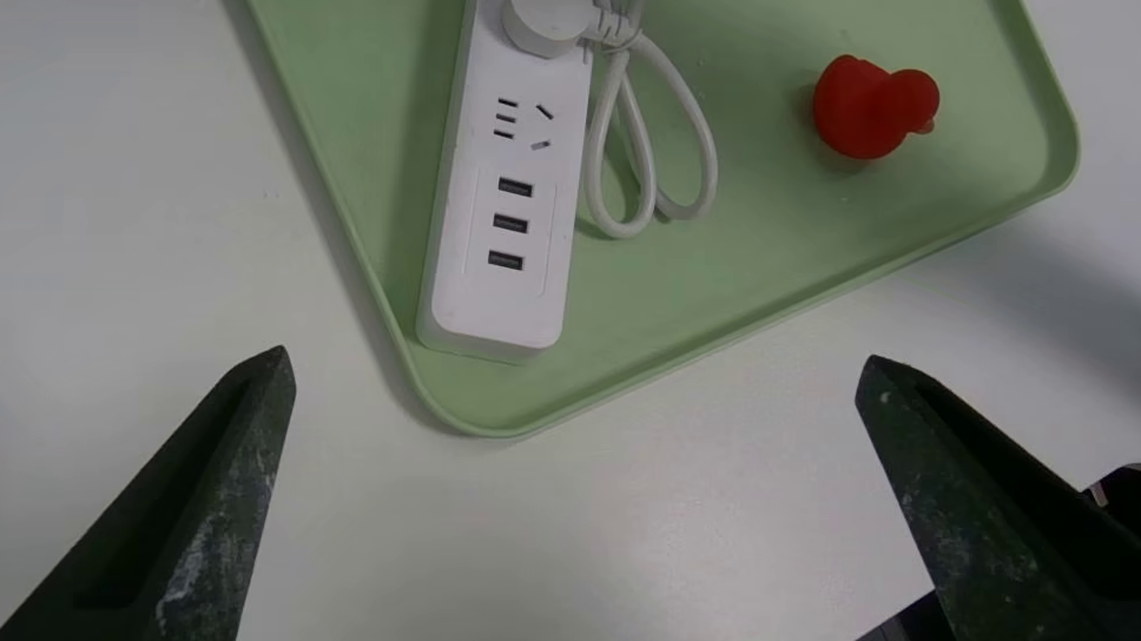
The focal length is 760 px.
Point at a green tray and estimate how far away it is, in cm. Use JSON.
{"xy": [823, 220], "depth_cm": 34.9}
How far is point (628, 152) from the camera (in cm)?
32.2
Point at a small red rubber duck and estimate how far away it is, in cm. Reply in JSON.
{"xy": [875, 105], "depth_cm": 33.4}
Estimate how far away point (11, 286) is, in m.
0.253
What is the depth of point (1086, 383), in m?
0.387
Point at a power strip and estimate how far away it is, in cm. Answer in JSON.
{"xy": [513, 144], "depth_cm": 27.5}
